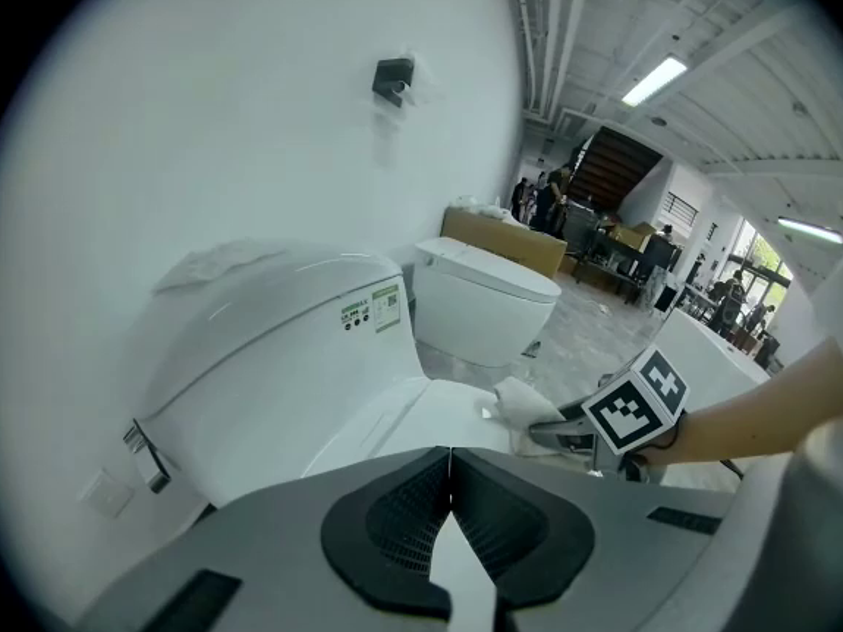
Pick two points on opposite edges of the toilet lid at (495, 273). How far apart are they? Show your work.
Real size: about 65.1 cm
Endpoints: (418, 245), (557, 296)
Size in pixels = sqrt((557 - 418)^2 + (296 - 245)^2) = 148 px
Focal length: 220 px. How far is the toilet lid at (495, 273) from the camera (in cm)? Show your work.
Distance = focal length * real size / size in pixels = 220 * 65.1 / 148 = 96.8 cm
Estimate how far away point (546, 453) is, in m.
0.275
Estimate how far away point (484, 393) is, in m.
0.378
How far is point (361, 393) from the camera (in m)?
0.348
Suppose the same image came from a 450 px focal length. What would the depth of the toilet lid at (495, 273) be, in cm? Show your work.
Distance = focal length * real size / size in pixels = 450 * 65.1 / 148 = 197.9 cm
